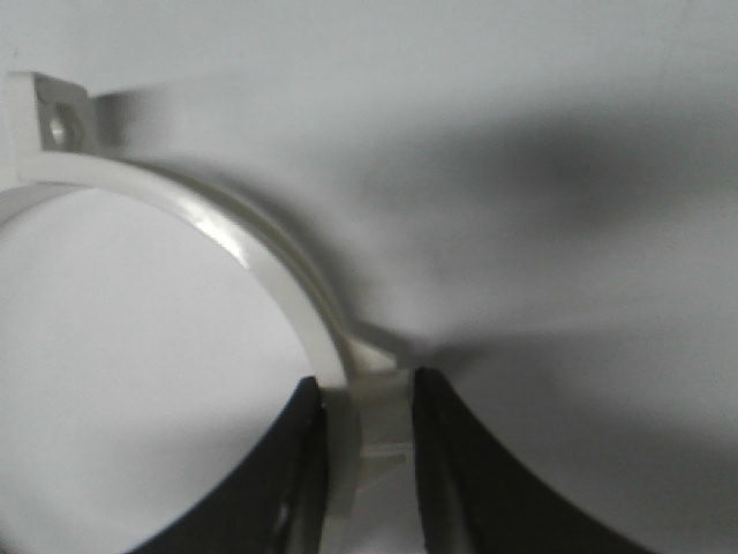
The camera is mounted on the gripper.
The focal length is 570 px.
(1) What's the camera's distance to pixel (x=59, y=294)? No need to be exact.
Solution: Approx. 0.15 meters
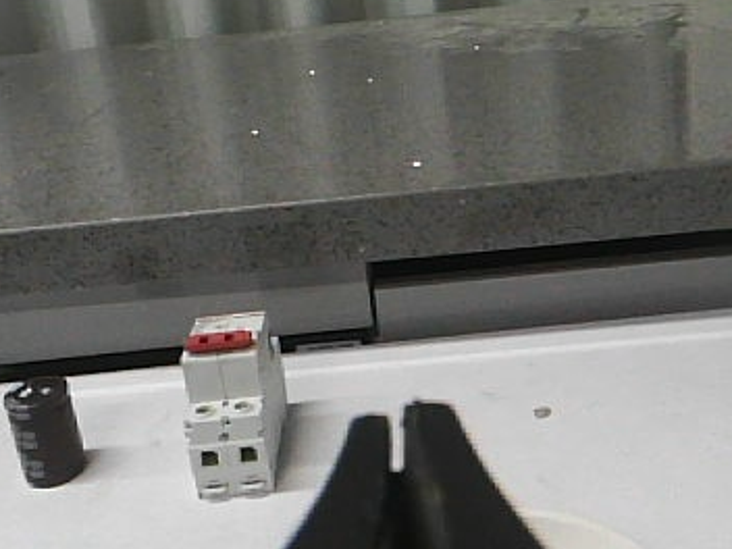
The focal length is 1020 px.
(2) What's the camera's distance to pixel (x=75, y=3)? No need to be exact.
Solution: Approx. 1.06 meters
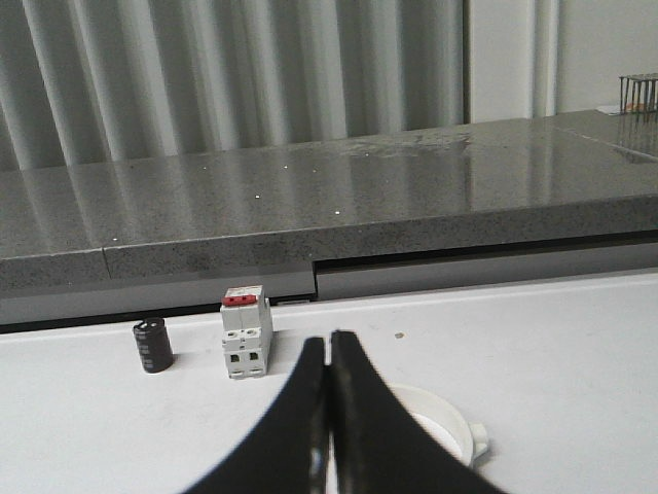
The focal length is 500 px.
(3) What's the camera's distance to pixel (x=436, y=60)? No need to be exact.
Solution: Approx. 1.06 meters
